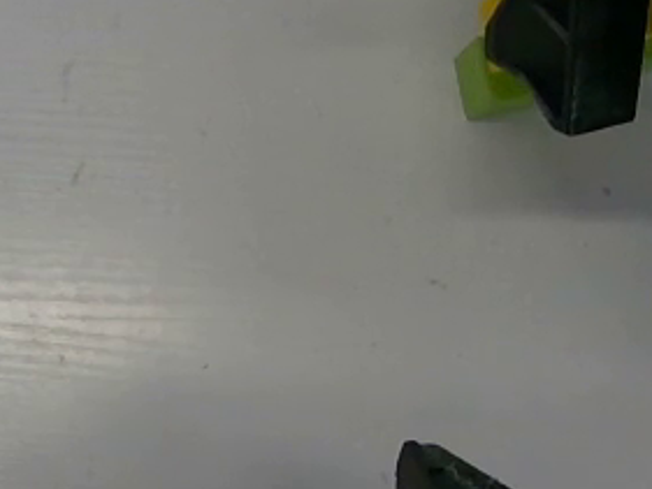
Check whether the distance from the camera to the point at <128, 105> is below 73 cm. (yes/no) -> yes
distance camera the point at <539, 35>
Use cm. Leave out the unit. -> 29.5
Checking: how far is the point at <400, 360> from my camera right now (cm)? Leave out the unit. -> 35.6
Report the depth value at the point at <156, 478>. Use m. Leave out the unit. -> 0.329
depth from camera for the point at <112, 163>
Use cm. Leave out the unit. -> 34.3
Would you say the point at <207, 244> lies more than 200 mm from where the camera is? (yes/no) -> yes
